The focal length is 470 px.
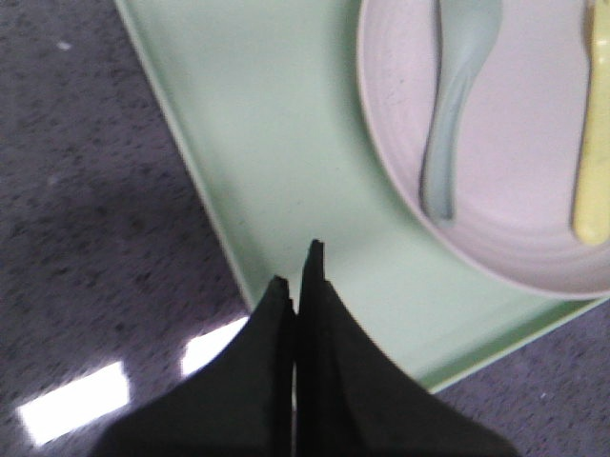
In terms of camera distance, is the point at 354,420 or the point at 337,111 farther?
the point at 337,111

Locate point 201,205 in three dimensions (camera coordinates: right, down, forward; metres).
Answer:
(-0.048, -0.001, 0.213)

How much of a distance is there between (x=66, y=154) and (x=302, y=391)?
15.5 cm

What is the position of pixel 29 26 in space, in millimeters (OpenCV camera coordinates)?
(-116, -76, 198)

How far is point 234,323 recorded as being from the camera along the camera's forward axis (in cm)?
21.5

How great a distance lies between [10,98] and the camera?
0.20 m

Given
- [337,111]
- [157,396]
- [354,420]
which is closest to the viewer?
[354,420]

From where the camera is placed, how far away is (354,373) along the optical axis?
76mm

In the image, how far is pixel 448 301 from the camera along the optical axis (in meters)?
0.24

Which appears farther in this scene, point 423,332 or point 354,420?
point 423,332

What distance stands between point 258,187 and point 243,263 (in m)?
0.04

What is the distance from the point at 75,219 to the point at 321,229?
10.9 centimetres

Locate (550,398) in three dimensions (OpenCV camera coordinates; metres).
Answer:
(0.134, 0.105, 0.259)

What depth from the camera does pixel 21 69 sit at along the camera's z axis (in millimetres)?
197

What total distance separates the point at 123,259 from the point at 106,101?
6.9 cm

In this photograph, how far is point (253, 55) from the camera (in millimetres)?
221

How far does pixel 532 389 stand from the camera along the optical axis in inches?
10.07

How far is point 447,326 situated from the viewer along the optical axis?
9.54 inches

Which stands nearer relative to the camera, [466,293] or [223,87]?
[223,87]

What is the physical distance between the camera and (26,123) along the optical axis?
0.20 m

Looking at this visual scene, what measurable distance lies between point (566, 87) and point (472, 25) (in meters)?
0.08

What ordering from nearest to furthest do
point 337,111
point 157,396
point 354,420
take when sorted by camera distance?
point 354,420, point 157,396, point 337,111

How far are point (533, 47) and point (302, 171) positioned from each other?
5.94 inches
